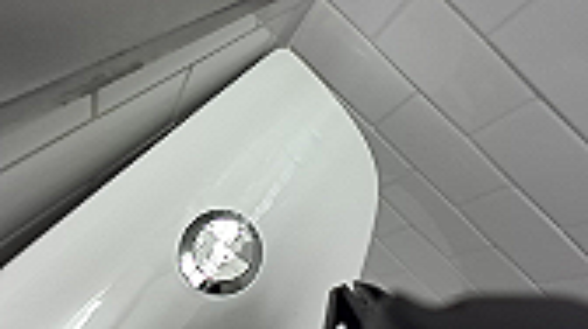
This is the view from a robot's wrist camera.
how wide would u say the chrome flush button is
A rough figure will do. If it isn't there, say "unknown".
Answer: 2 in
